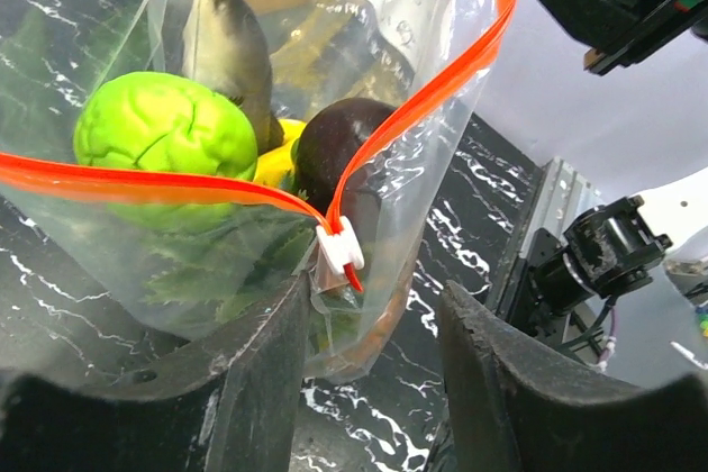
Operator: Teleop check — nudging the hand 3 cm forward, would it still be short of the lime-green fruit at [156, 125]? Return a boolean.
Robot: True
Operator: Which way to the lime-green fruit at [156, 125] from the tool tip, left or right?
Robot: Left.
